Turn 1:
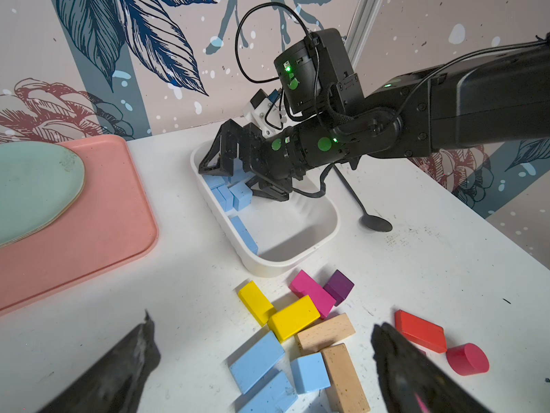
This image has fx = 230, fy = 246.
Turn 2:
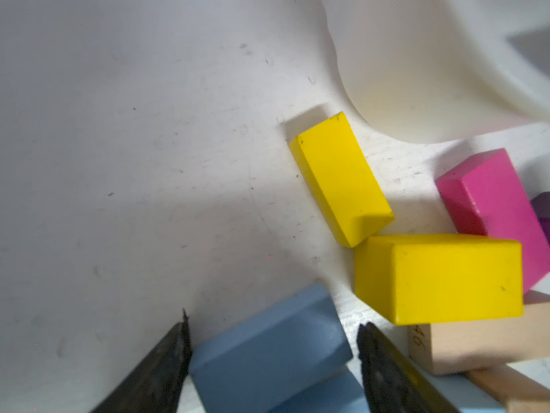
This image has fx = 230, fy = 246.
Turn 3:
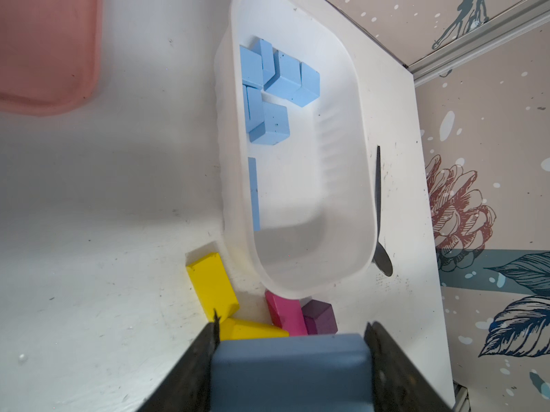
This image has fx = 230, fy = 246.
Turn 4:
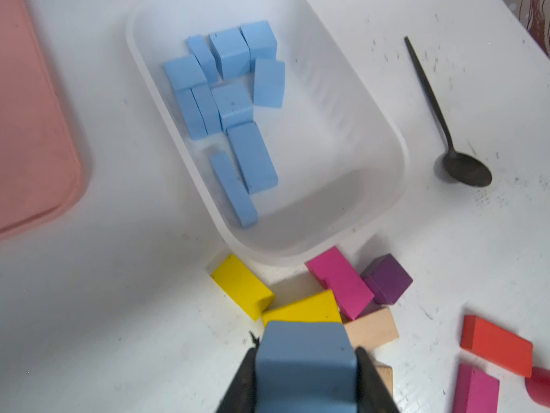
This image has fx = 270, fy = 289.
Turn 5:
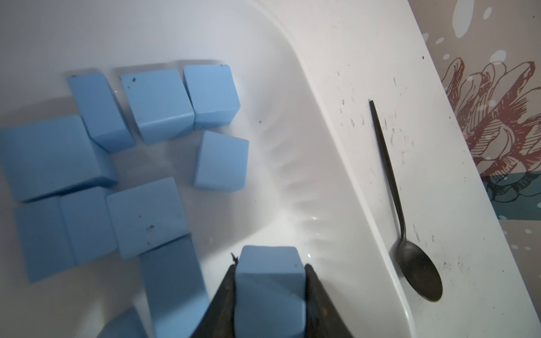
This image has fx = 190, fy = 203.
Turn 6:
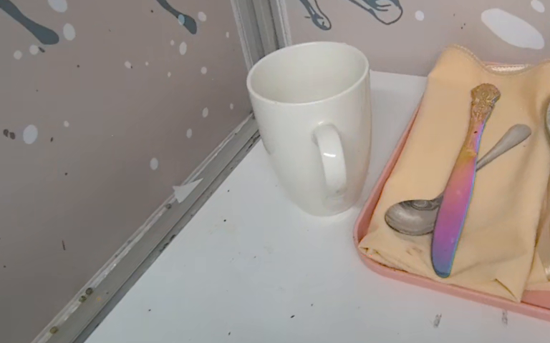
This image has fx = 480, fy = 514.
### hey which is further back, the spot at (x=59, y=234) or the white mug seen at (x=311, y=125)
Seen from the camera, of the spot at (x=59, y=234) and the white mug seen at (x=311, y=125) the further one is the spot at (x=59, y=234).

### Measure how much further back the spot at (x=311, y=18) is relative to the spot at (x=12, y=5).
The depth of the spot at (x=311, y=18) minus the depth of the spot at (x=12, y=5) comes out to 18.4cm.

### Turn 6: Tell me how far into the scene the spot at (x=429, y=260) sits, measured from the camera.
The spot at (x=429, y=260) has a depth from the camera of 29.0cm.

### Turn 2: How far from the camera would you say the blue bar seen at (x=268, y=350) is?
Measured from the camera, the blue bar seen at (x=268, y=350) is 9.1cm away.

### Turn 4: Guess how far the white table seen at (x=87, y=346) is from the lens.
The white table seen at (x=87, y=346) appears at a camera distance of 21.8cm.

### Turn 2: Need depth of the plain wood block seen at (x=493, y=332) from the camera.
The plain wood block seen at (x=493, y=332) sits 10.7cm from the camera.

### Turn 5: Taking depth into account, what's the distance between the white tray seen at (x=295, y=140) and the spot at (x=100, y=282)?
Measured in 3D, the distance from the white tray seen at (x=295, y=140) to the spot at (x=100, y=282) is 13.9cm.

